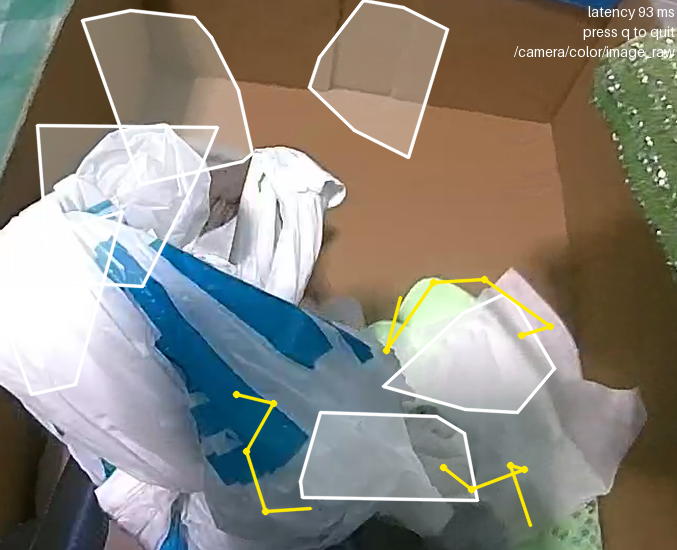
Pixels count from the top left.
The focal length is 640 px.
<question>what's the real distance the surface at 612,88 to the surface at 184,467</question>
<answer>4.6 inches.</answer>
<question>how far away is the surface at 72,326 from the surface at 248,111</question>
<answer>9.8 inches.</answer>
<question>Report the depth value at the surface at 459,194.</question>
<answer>12.1 inches.</answer>
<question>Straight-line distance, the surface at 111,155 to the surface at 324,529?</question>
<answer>2.6 inches.</answer>
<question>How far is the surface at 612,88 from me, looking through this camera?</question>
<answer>5.1 inches.</answer>
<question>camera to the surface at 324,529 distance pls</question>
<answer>3.6 inches.</answer>
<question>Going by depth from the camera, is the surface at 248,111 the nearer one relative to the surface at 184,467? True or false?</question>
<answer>False.</answer>
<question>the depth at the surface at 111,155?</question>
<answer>3.7 inches.</answer>
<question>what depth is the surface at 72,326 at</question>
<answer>3.1 inches.</answer>
